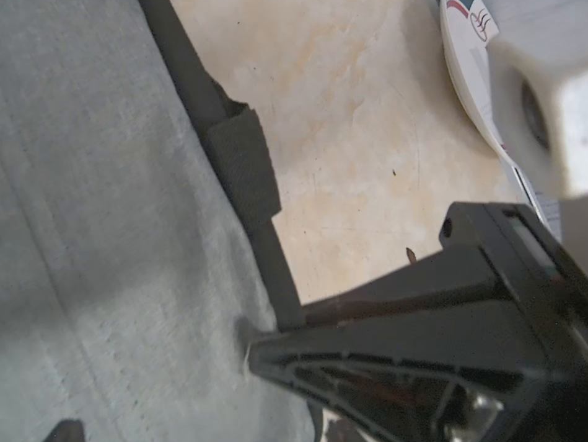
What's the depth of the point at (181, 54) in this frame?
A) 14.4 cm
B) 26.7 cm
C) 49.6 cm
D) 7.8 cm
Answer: A) 14.4 cm
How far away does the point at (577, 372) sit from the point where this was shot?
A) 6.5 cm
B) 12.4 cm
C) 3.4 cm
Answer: B) 12.4 cm
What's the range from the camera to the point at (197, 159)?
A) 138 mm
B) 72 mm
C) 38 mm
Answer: A) 138 mm
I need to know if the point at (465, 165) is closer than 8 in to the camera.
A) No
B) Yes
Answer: A) No
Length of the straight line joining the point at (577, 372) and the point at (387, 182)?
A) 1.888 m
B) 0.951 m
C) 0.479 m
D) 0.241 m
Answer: D) 0.241 m
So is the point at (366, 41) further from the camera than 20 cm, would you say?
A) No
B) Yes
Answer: B) Yes
